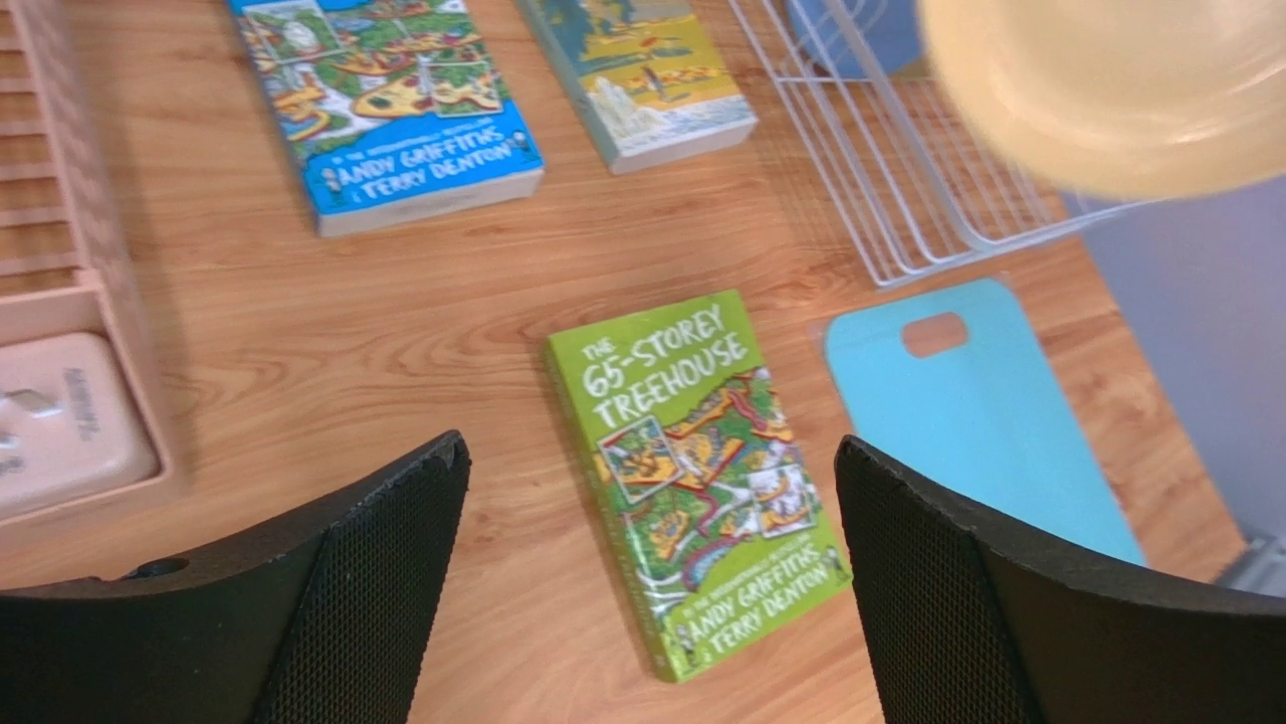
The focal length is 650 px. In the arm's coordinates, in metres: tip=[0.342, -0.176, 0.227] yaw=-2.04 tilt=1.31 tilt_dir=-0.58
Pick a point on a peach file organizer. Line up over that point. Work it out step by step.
Peach file organizer: at (86, 430)
Spot straight below the gripper: (478, 560)
Offset right in the picture ≈ -0.155 m
Offset up in the picture ≈ 0.027 m
Picture right, in the arm's axes = (cos(yaw), sin(yaw)) = (cos(-2.04), sin(-2.04)) = (-0.452, -0.892)
Picture up, in the arm's axes = (-sin(yaw), cos(yaw)) = (0.892, -0.452)
Move = offset right × picture right + offset up × picture up = -0.155 × (-0.452, -0.892) + 0.027 × (0.892, -0.452) = (0.094, 0.126) m
Target = tip + move = (0.342, -0.176) + (0.094, 0.126) = (0.436, -0.050) m
Distance to move = √(0.094² + 0.126²) = 0.157 m
Lined up already (within 0.02 m)? 0.157 ≥ 0.02, so no
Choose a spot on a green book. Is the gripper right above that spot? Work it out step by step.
Green book: at (725, 546)
Spot straight below the gripper: (478, 560)
Offset right in the picture ≈ 0.131 m
Offset up in the picture ≈ 0.013 m
Picture right, in the arm's axes = (cos(yaw), sin(yaw)) = (cos(-2.04), sin(-2.04)) = (-0.452, -0.892)
Picture up, in the arm's axes = (-sin(yaw), cos(yaw)) = (0.892, -0.452)
Move = offset right × picture right + offset up × picture up = 0.131 × (-0.452, -0.892) + 0.013 × (0.892, -0.452) = (-0.048, -0.123) m
Target = tip + move = (0.342, -0.176) + (-0.048, -0.123) = (0.294, -0.299) m
Distance to move = √((-0.048)² + (-0.123)²) = 0.132 m
Lined up (within 0.02 m)? 0.132 ≥ 0.02, so no
